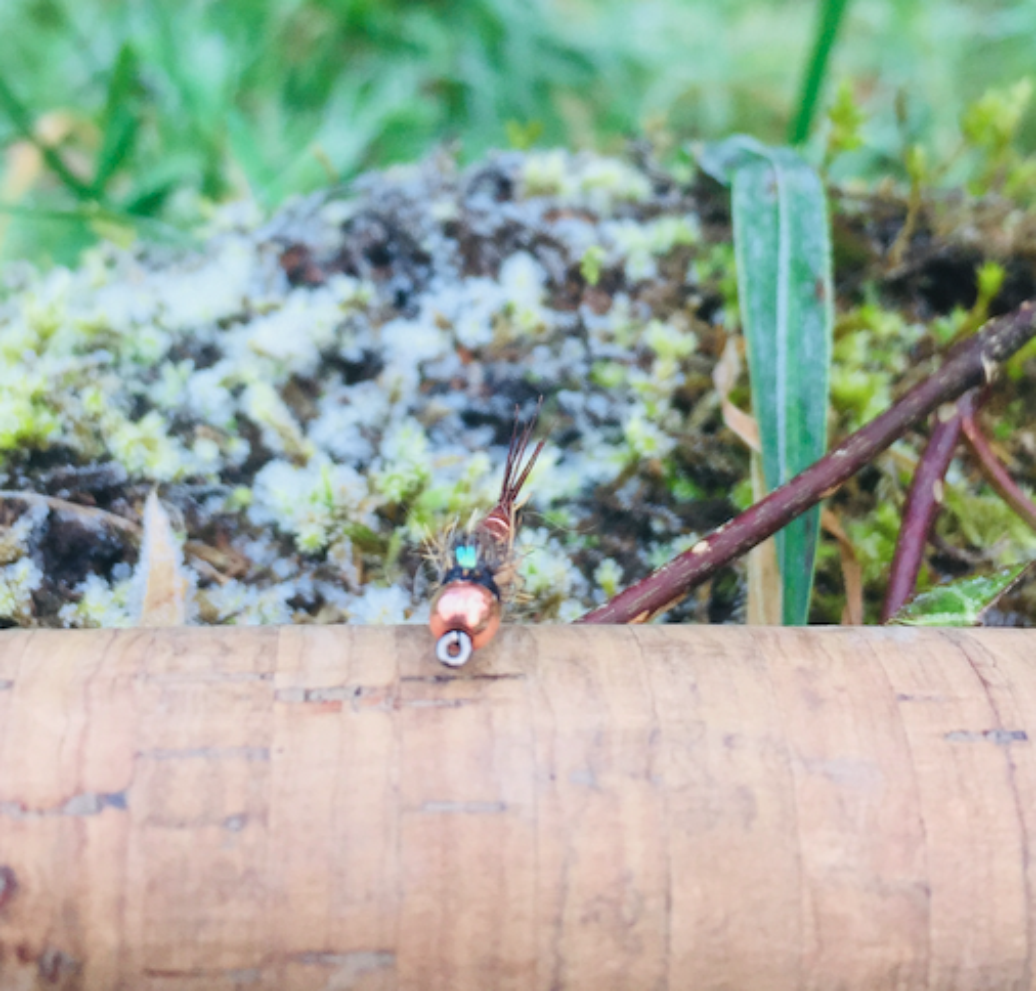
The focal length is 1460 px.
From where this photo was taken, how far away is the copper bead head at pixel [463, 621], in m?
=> Approximately 0.066m
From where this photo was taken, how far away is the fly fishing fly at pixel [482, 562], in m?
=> Approximately 0.071m
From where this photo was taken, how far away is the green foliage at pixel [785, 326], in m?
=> Approximately 0.091m
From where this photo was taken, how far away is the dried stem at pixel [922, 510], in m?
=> Approximately 0.082m
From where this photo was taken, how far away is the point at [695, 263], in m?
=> Approximately 0.107m
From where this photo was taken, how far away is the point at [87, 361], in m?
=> Approximately 0.097m
